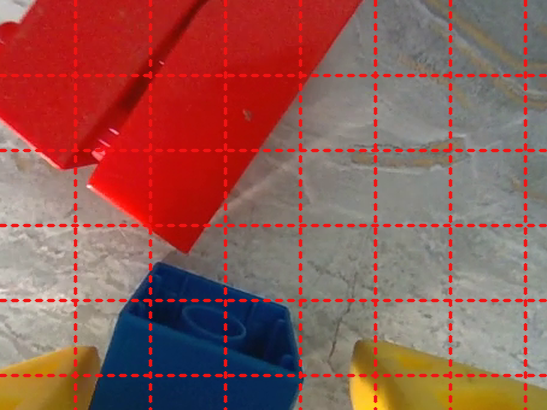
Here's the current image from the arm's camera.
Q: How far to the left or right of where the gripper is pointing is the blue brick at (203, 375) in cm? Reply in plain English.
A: Measured left/right from the fingertips, the blue brick at (203, 375) sits 0.4 cm left.
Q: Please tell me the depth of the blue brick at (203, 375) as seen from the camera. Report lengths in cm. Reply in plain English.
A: The camera is separated from the blue brick at (203, 375) by 7.3 cm.
